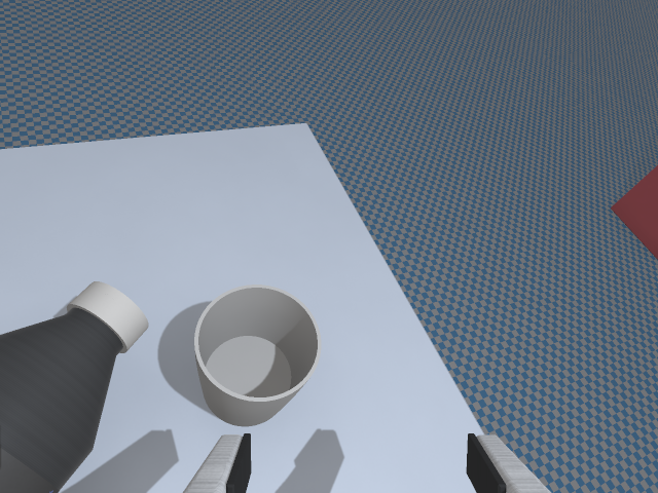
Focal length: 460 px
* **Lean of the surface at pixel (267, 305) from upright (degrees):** 5°
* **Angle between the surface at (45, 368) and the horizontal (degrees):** 32°
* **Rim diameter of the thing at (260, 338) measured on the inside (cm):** 4.7cm
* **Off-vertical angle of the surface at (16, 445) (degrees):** 52°
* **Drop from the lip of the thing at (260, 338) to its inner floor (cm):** 4.0cm
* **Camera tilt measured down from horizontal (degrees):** 50°
